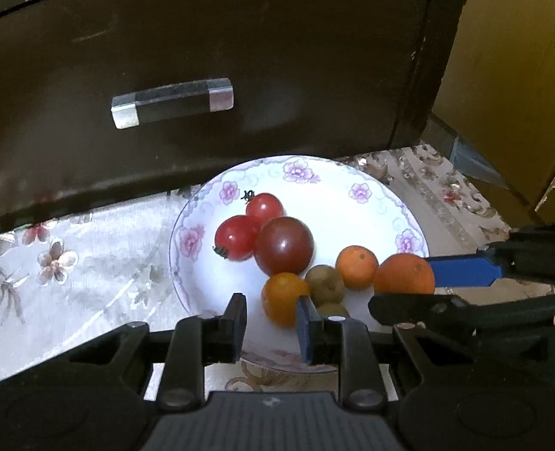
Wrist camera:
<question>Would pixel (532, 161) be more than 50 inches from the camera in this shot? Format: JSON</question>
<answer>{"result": false}</answer>
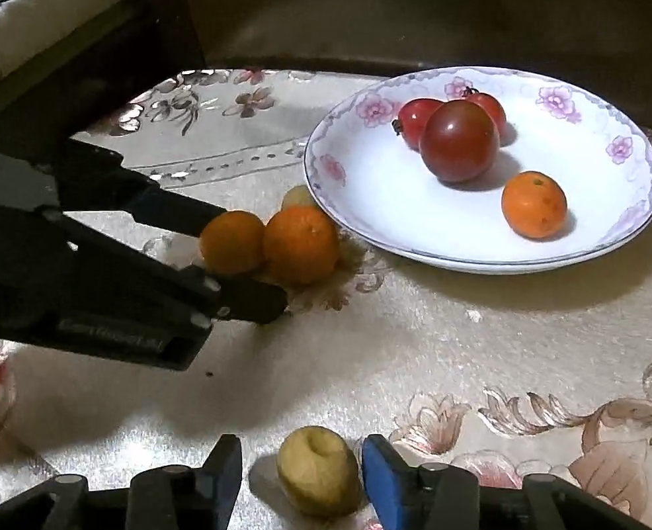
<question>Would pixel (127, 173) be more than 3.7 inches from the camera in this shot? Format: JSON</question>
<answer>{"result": true}</answer>
